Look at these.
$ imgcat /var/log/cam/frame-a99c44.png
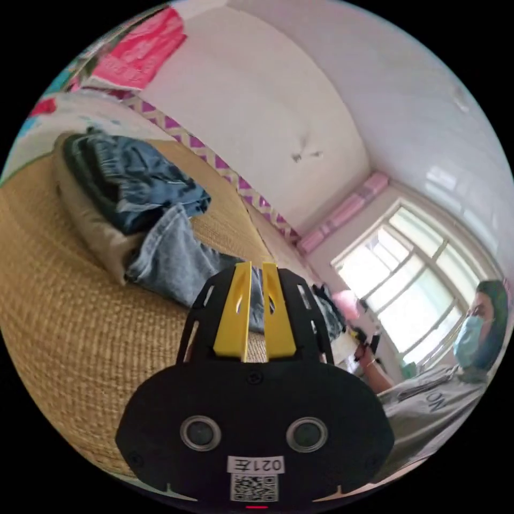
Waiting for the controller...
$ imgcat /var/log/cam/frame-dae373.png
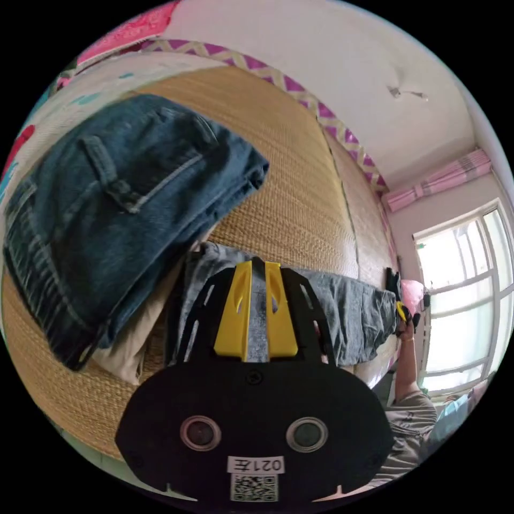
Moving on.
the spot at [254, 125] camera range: 14.1 in
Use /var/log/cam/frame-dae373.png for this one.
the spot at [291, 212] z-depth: 12.8 in
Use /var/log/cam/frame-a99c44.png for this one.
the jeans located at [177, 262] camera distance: 8.5 in
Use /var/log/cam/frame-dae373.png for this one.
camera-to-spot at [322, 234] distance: 14.8 in
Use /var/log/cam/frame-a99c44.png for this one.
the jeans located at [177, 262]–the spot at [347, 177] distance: 104.2 in
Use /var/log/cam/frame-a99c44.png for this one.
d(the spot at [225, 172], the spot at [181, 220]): 62.0 in
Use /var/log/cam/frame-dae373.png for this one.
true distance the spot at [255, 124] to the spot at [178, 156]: 15.8 in
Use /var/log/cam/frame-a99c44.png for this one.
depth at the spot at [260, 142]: 54.2 in
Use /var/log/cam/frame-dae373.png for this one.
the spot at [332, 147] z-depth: 31.9 in
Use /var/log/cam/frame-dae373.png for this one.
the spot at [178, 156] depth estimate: 5.2 in
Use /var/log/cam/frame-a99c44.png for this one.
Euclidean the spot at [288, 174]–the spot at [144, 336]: 80.8 in
